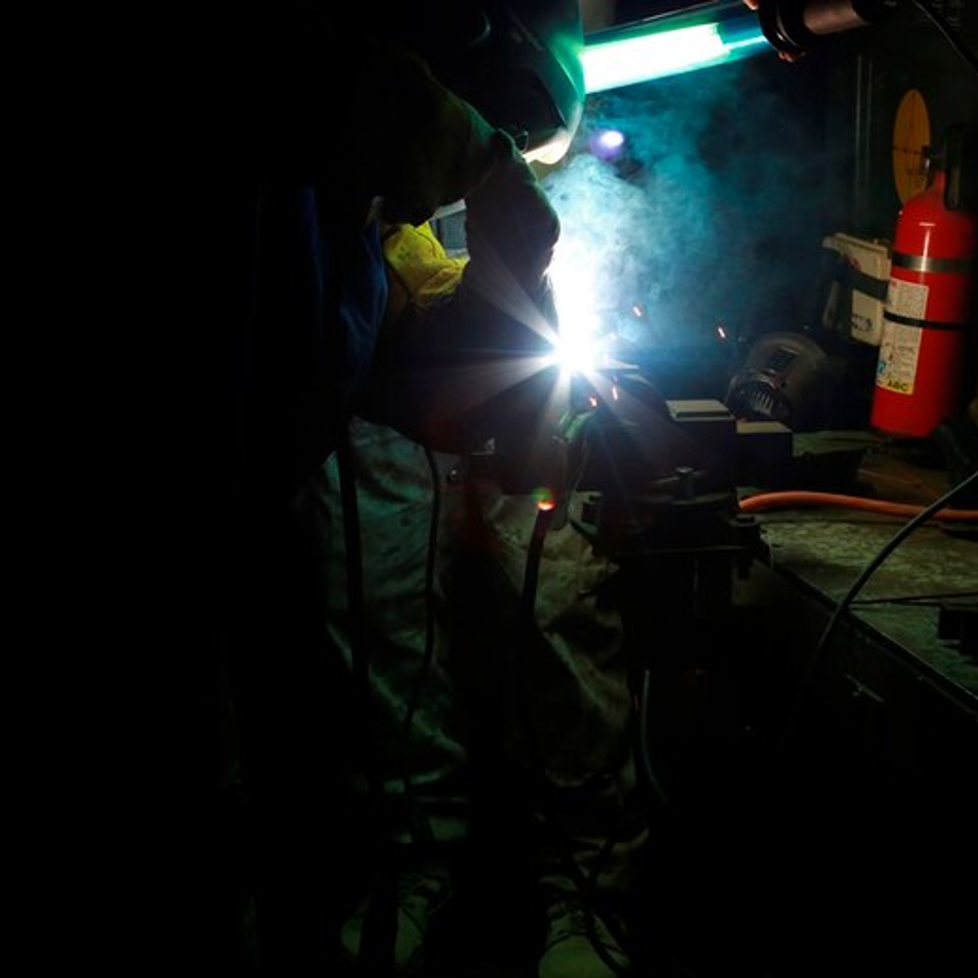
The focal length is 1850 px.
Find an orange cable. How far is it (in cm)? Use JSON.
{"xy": [903, 508], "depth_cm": 285.8}
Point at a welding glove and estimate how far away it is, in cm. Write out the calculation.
Location: (478, 328)
Edge pixels: (459, 452), (512, 143)
Size in the image = sqrt((512 - 459)^2 + (452 - 143)^2) = 314 px
True size: about 39.2 cm
Distance from the camera = focal length * true size / size in the image = 1850 * 39.2 / 314 = 231.0 cm
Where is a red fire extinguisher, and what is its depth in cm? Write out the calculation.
Location: (928, 311)
Edge pixels: (909, 435), (950, 145)
Size in the image = sqrt((950 - 909)^2 + (435 - 145)^2) = 293 px
True size: about 52.1 cm
Distance from the camera = focal length * true size / size in the image = 1850 * 52.1 / 293 = 329.0 cm
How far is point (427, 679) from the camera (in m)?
2.92
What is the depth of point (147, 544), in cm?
188.7
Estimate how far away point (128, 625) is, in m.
1.89
